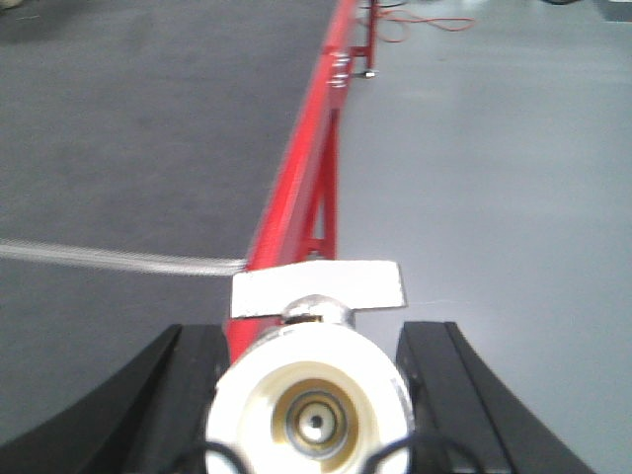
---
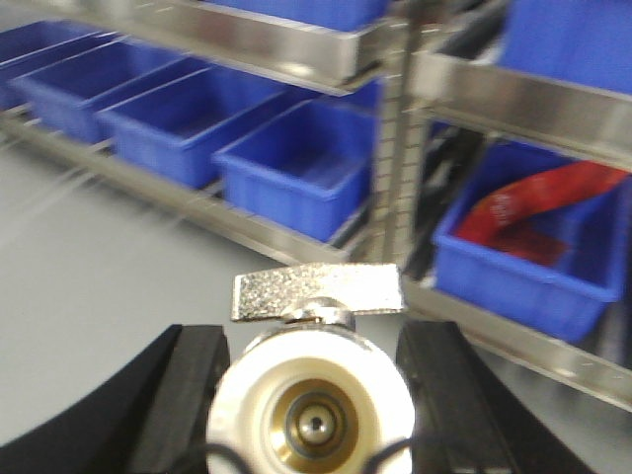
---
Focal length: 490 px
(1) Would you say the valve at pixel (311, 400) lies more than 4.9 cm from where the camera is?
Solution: Yes
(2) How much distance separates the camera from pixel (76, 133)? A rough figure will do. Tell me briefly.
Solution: About 154 cm from the camera.
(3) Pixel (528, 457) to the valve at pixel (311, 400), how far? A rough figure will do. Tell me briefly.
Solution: Approximately 5 cm.
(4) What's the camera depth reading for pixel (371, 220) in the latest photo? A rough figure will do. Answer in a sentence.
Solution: It's roughly 116 cm from the lens.
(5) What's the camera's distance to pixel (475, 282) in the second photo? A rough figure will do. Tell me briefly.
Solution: Roughly 102 cm.
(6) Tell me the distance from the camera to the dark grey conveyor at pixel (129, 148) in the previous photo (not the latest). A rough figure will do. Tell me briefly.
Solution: Estimated at 81 cm.
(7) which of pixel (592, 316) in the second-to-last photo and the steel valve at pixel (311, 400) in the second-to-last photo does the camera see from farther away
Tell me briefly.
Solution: Pixel (592, 316) in the second-to-last photo, by depth.
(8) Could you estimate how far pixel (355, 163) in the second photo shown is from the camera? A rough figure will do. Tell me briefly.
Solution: Maybe 147 cm.
